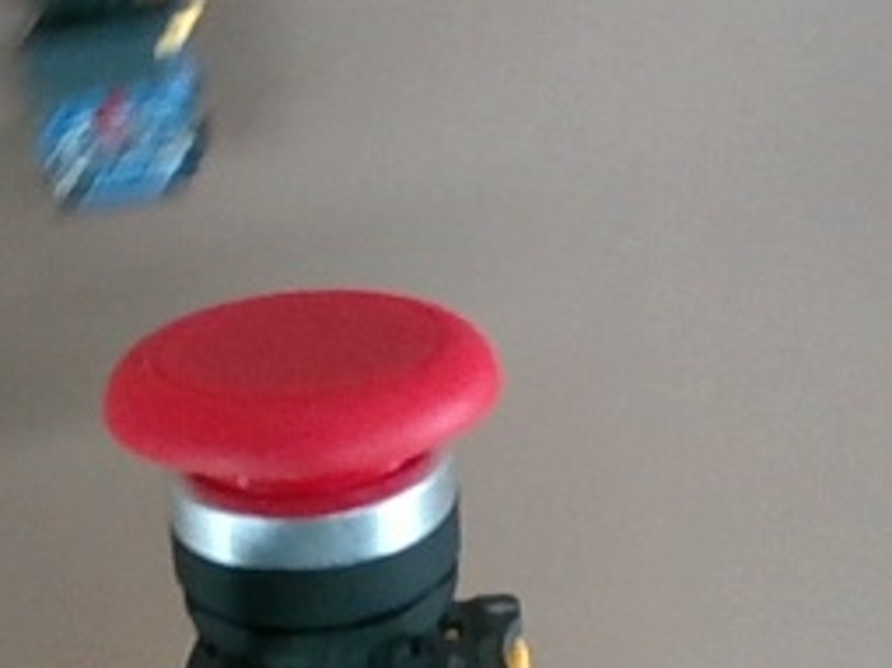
| required jaw opening for the red button | 1.5 inches |
| the red button depth from viewpoint | 5.2 inches |
